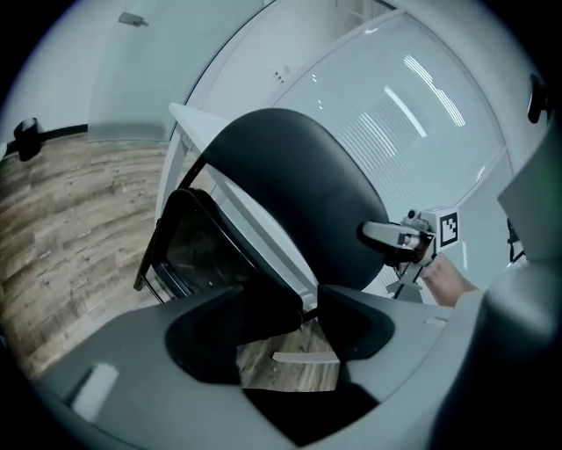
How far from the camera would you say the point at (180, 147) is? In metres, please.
0.337 metres
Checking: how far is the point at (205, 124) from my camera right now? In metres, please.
0.308 metres
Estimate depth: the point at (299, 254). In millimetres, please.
273 millimetres
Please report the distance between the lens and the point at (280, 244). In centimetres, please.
27.7 centimetres
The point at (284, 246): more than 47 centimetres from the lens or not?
No
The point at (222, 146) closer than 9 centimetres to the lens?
No
